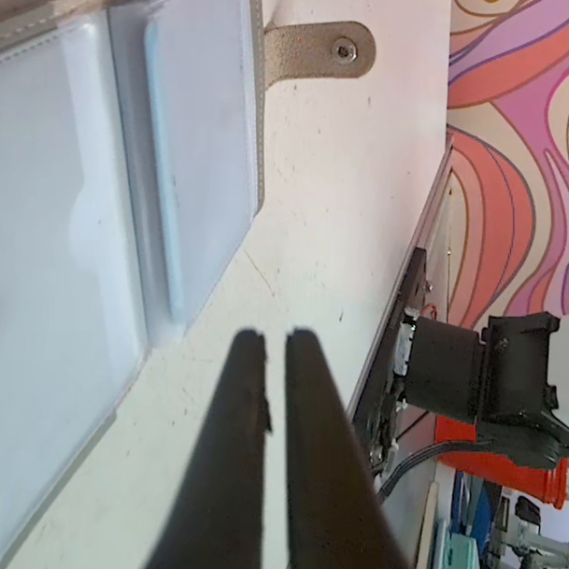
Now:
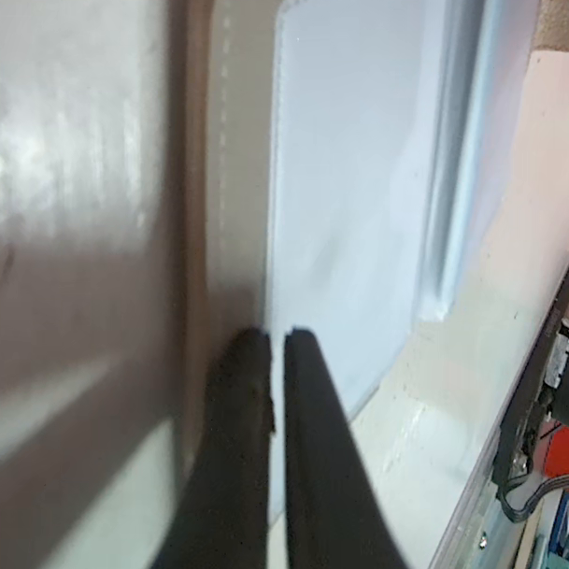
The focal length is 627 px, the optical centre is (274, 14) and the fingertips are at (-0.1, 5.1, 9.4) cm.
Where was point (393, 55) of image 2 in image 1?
[39, 130]
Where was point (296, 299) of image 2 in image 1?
out of view
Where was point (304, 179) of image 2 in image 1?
out of view
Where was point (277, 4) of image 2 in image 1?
out of view
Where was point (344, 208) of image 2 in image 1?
[3, 268]
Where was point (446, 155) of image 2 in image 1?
[146, 197]
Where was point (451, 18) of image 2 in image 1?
[115, 84]
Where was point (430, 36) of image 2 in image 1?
[87, 105]
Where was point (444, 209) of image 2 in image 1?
[156, 244]
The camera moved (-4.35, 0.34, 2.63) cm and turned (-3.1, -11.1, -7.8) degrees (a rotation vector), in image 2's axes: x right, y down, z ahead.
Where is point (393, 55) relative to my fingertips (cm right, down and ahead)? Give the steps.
Same point in image 1: (39, 130)
Lens distortion: small
Without the rotation = (39, 130) rotated by (3.1, 11.1, 7.8) degrees = (160, 67)
Shift in x = 160 - 393 = -233 px
Pixels from centre = 160 - 274 = -114 px
Depth = (focal length * move right - pixels from centre * move ahead) / shift = (627 * (-4.35) - (-114) * 2.63) / (-233) = (-2727.45 - (-299.82)) / (-233) = -2427.63 / (-233) = 10.4 cm
Right of the camera = (x - centre x) * depth / focal length = (393 - 274) * 10.4 / 627 = 2.0 cm
Down from the camera = (y - centre y) * depth / focal length = (55 - 14) * 10.4 / 627 = 0.7 cm
Offset = (right, down, depth) - fingertips = (2.0, 0.7, 10.4) - (-0.1, 5.1, 9.4) = (2.1, -4.4, 1.0) cm
Between the fingers? no
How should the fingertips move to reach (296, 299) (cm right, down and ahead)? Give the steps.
Same point in image 1: out of view, so can't triangulate
Depth by eye: about 10.2 cm
Right of the camera: about 0.4 cm
Down from the camera: about 4.3 cm
Offset = (right, down, depth) - fingertips = (0.4, 4.3, 10.2) - (-0.1, 5.1, 9.4) = (0.5, -0.8, 0.8) cm
Between the fingers? maybe
